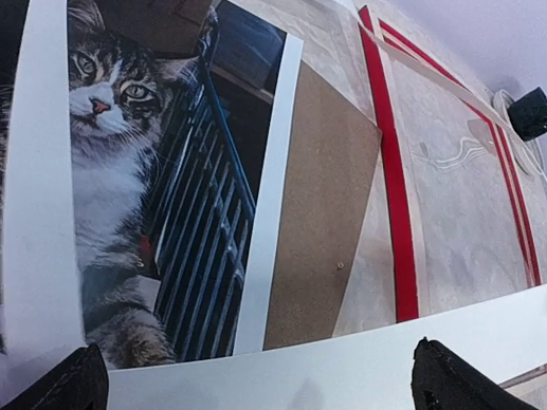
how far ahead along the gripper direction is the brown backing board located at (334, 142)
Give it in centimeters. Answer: 20.7
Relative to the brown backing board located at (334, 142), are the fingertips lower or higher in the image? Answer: lower
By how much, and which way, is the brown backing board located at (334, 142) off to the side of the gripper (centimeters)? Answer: 6.3 to the right
